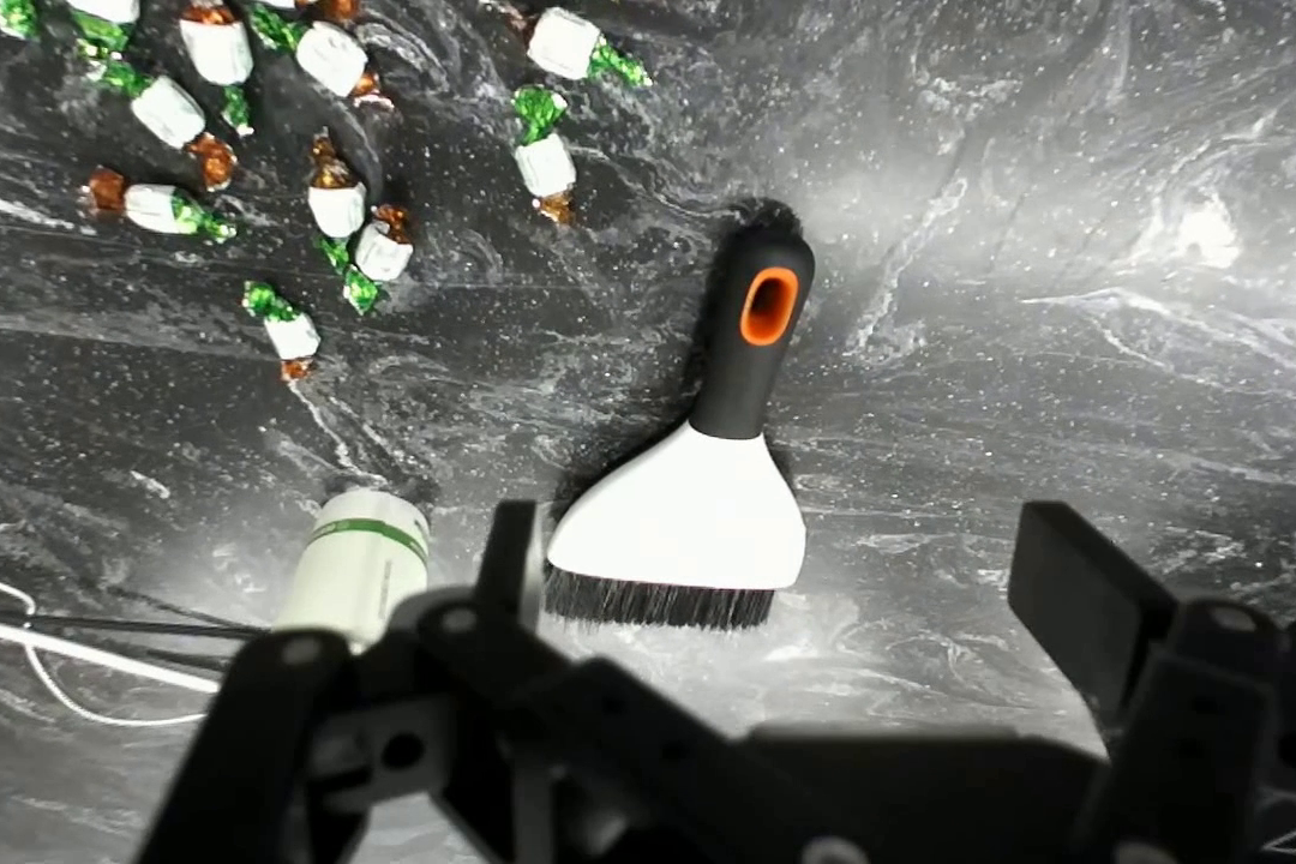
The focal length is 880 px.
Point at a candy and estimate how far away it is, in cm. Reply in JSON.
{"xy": [289, 325], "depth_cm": 40.1}
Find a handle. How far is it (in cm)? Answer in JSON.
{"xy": [769, 268], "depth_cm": 36.2}
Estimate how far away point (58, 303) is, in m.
0.404
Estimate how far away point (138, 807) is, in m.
0.813
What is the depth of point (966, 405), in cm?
45.3
